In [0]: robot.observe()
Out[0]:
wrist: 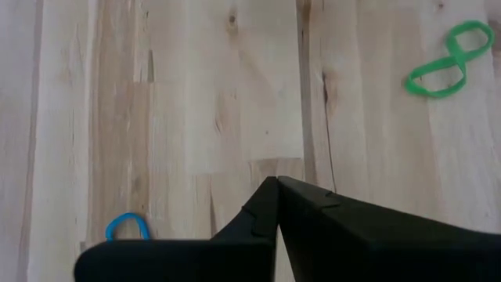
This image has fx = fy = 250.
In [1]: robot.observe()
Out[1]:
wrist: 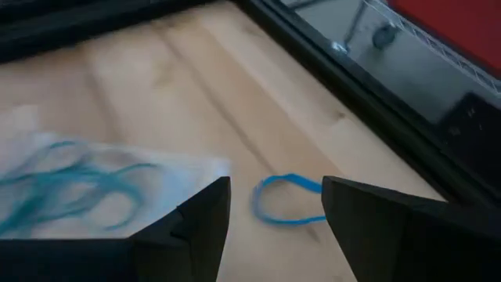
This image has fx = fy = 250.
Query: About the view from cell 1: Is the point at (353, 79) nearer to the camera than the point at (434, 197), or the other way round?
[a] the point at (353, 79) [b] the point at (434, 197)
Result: [b]
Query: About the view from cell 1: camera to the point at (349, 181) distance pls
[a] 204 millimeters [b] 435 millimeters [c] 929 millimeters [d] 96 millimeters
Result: [d]
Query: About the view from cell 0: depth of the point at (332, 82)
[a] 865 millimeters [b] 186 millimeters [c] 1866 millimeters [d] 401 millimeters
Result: [b]
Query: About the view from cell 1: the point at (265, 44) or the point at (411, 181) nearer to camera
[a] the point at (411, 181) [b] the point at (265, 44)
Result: [a]
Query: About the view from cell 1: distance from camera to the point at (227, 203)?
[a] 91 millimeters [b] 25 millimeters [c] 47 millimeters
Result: [a]
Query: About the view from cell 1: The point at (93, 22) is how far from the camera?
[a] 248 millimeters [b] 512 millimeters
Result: [a]
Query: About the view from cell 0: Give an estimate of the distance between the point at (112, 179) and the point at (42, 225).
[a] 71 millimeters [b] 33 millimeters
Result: [a]
